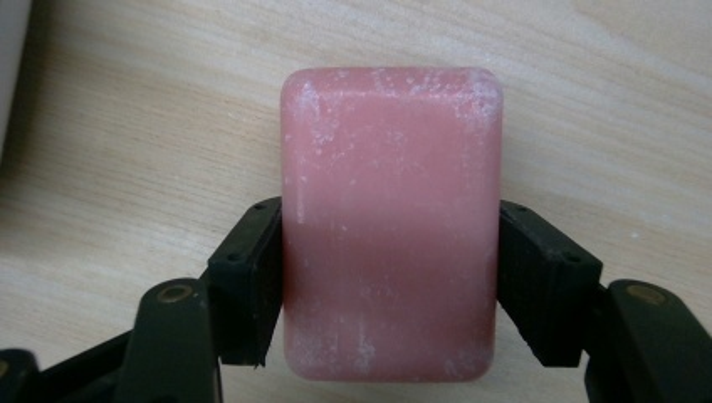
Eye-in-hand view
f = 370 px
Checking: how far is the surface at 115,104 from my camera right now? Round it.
approx. 0.11 m
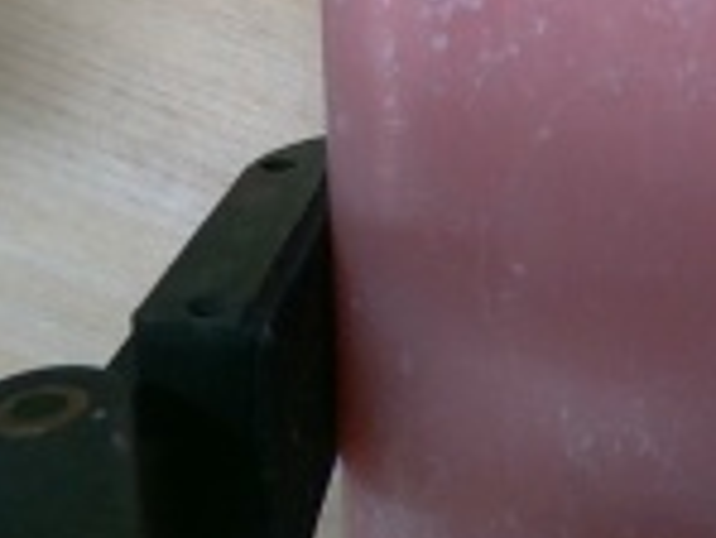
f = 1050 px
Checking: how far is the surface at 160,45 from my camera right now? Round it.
approx. 0.16 m
